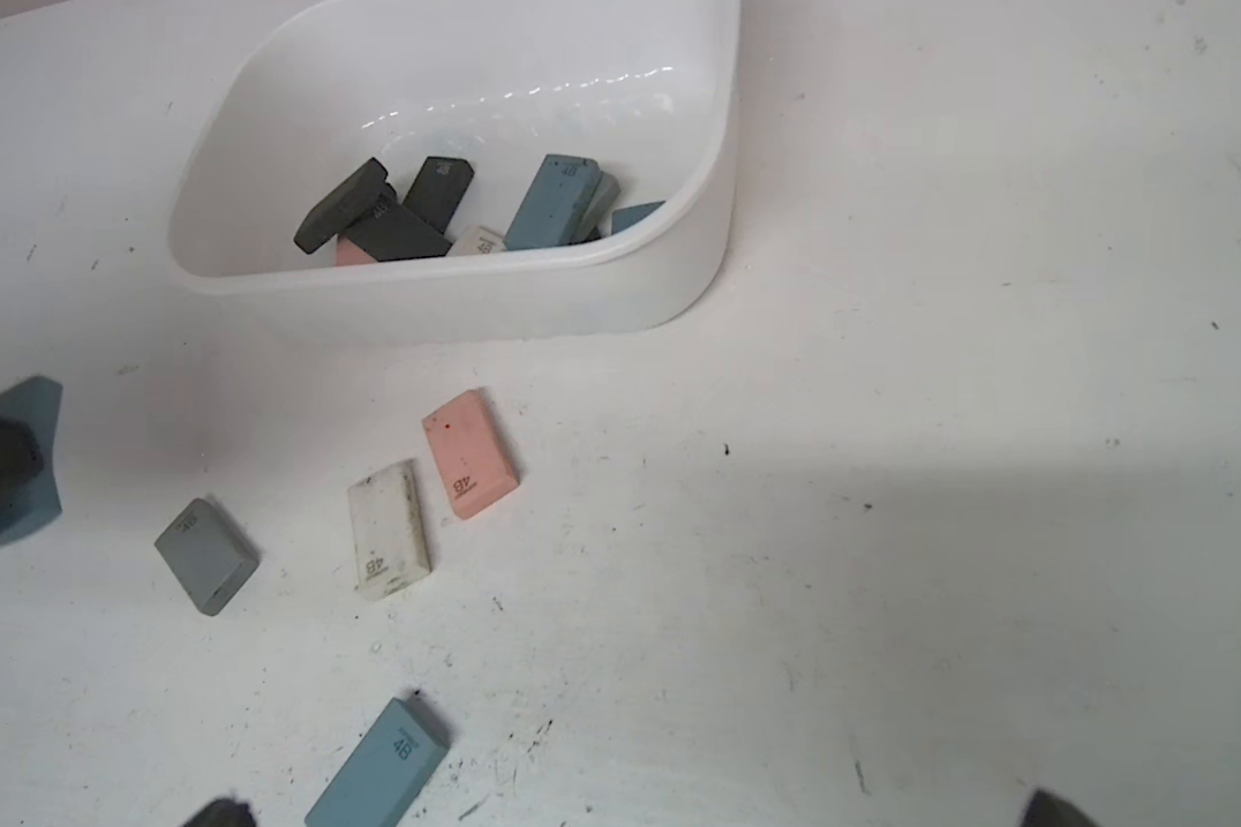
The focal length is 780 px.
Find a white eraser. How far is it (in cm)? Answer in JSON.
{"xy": [384, 502], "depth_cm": 30.2}
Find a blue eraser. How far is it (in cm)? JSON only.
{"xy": [399, 752], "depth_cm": 25.4}
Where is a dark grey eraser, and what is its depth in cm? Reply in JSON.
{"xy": [207, 555], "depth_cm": 31.5}
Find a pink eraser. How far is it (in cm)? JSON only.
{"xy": [460, 429], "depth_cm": 30.6}
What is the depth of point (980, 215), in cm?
29.2
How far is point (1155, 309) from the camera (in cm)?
25.7
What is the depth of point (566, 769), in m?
0.246
